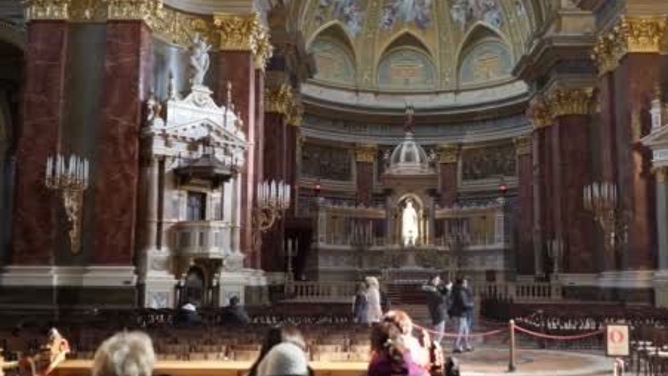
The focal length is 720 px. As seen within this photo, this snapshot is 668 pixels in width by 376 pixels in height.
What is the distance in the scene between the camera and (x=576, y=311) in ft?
51.0

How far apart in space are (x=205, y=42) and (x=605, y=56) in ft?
35.8

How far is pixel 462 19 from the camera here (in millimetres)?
38866

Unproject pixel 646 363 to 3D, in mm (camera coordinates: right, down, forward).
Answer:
(4827, 2713, 10921)

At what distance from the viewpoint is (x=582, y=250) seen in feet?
78.4

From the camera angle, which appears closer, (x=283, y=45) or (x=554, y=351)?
(x=554, y=351)

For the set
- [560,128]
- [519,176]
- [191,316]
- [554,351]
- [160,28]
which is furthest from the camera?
[519,176]

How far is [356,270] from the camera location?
34298mm

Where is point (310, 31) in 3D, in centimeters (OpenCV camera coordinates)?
(-124, -825, 3789)

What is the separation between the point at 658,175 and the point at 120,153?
42.0ft

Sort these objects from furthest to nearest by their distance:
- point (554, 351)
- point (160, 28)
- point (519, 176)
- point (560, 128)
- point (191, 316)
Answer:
point (519, 176), point (560, 128), point (160, 28), point (554, 351), point (191, 316)

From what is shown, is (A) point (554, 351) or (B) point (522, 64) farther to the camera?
(B) point (522, 64)

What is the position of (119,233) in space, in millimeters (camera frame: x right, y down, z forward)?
(-4603, 968, 15669)

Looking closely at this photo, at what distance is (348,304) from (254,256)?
2.99 m

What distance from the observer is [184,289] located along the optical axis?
639 inches

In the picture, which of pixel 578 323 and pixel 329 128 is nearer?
pixel 578 323

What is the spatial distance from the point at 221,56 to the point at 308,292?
10311 millimetres

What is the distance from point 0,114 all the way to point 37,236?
986 centimetres

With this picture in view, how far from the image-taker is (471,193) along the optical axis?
3765 centimetres

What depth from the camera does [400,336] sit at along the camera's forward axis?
4.85 meters

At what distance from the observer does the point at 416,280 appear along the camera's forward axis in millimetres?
31177

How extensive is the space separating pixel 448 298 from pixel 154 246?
22.0 ft

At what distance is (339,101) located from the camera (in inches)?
1527
